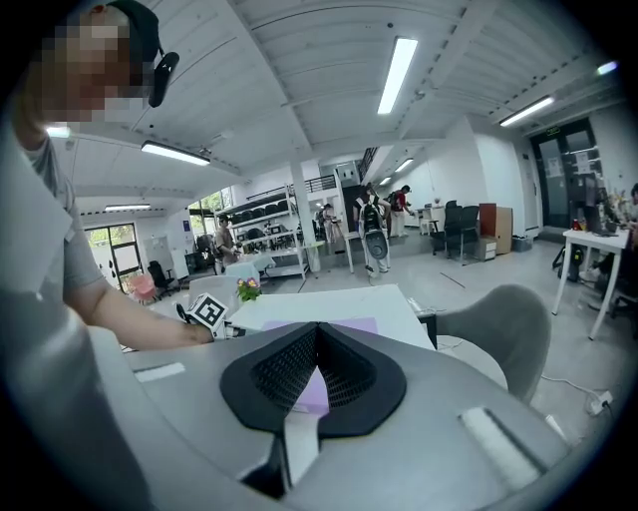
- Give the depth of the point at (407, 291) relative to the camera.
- 184.3 centimetres
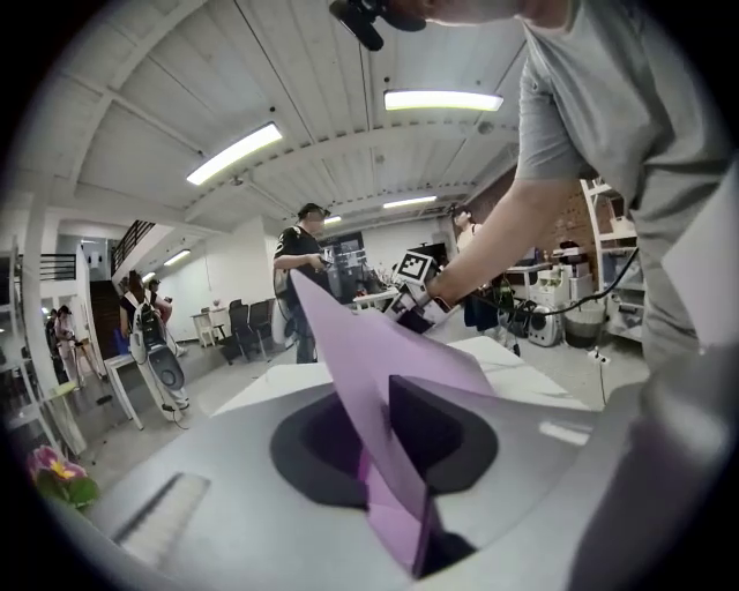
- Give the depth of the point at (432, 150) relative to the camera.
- 229.9 centimetres
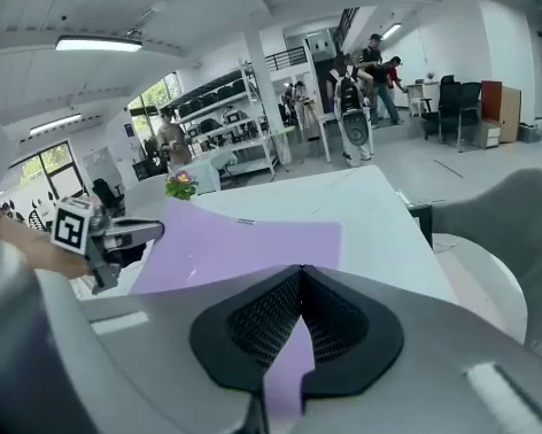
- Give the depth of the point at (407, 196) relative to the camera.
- 136.3 centimetres
